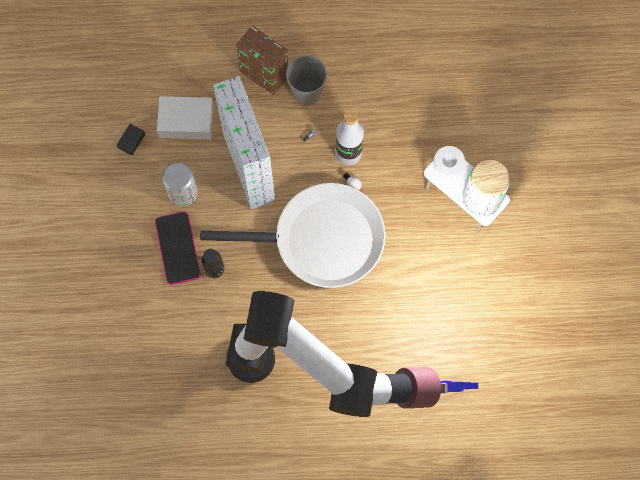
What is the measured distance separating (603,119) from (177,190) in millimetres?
989

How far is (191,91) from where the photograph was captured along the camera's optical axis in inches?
115.55

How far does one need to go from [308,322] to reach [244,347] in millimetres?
310

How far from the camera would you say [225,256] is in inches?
111.34

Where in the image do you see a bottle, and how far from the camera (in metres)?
[212, 263], 2.721 metres

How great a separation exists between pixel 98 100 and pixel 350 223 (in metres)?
0.65

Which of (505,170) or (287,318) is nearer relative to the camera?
(287,318)

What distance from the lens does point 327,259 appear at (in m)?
2.82

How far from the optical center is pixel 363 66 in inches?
116.22

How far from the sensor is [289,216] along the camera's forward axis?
2.83 m

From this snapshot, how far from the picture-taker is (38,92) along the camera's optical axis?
2.93 metres

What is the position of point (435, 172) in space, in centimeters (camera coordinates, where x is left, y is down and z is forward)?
(-25.3, -14.8, 277.6)

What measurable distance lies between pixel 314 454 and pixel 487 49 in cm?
102.1

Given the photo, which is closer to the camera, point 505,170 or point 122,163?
point 505,170

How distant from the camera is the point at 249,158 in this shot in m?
2.57

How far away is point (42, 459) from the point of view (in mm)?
2707

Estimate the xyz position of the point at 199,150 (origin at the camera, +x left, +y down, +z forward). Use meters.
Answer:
(0.275, -0.204, 2.896)
